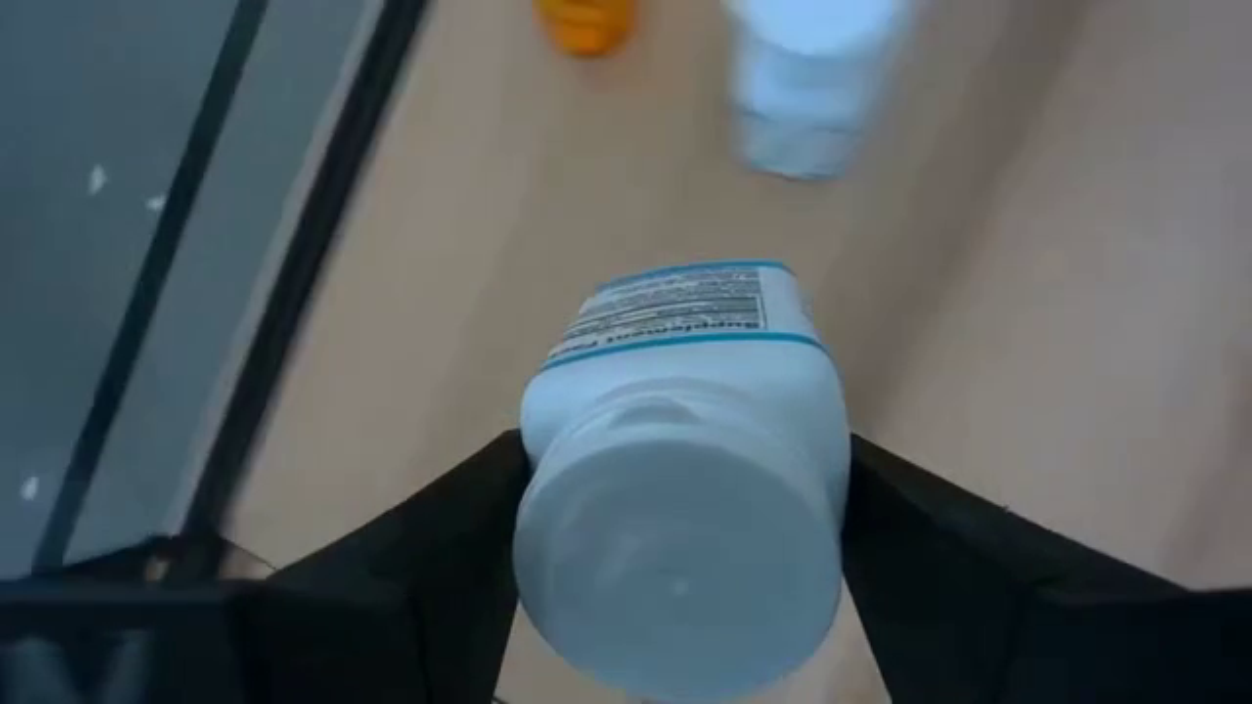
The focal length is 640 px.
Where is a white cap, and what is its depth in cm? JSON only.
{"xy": [675, 544], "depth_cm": 7.5}
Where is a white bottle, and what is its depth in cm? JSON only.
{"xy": [685, 419], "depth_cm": 7.4}
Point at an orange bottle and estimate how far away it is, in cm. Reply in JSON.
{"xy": [583, 32], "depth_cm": 23.7}
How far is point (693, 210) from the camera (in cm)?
24.0
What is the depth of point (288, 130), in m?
1.075
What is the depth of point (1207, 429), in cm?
24.4
